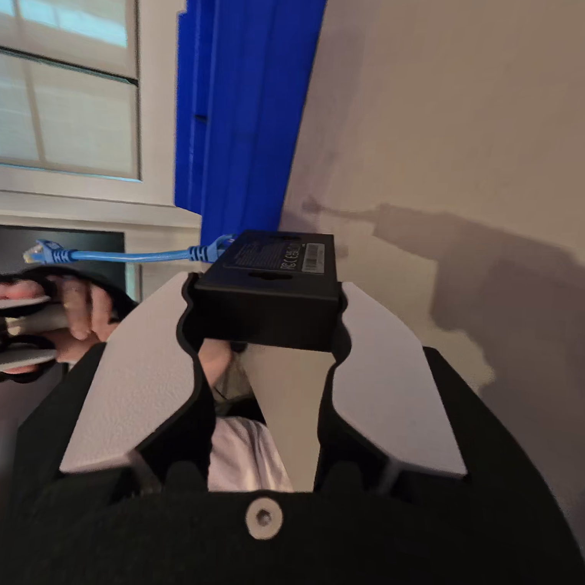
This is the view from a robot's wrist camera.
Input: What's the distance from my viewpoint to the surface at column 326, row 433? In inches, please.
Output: about 2.9 in
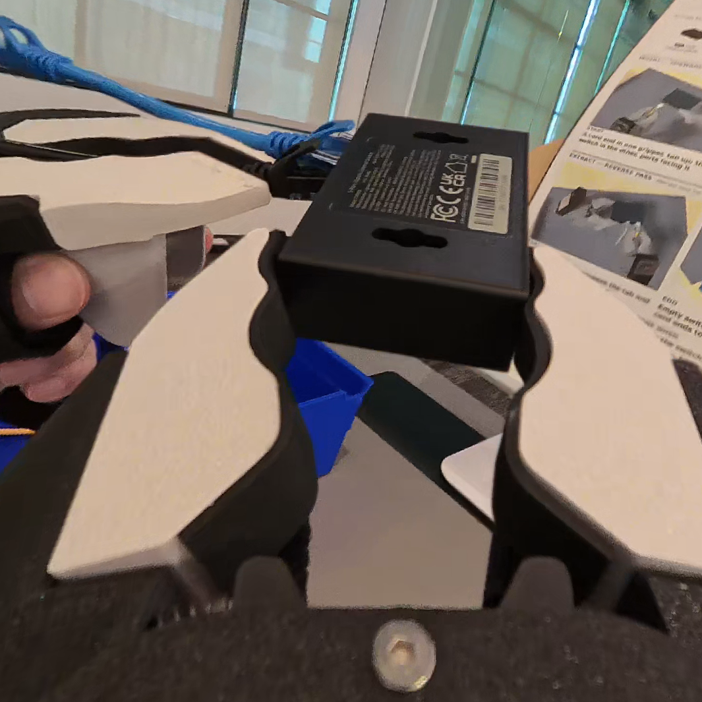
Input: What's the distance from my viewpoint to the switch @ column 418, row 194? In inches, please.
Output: about 5.0 in
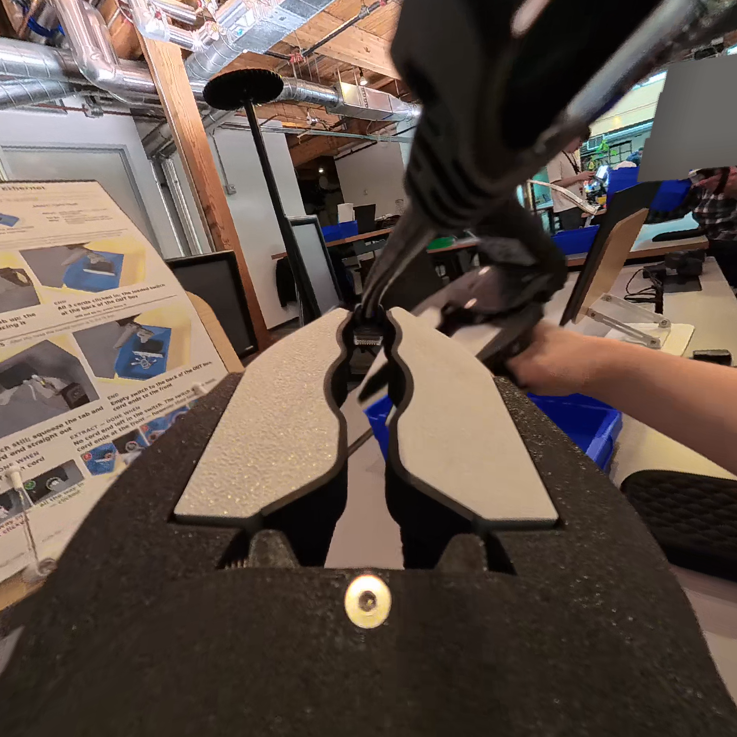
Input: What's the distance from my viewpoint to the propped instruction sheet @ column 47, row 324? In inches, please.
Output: about 16.0 in
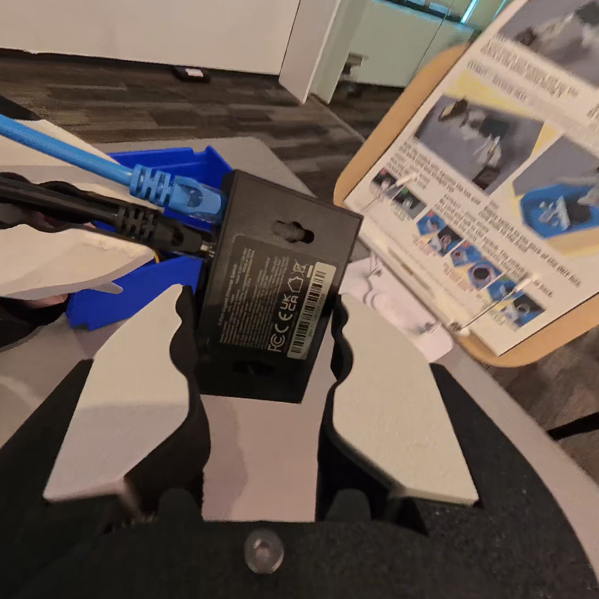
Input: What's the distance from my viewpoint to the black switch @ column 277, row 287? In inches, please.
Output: about 4.8 in
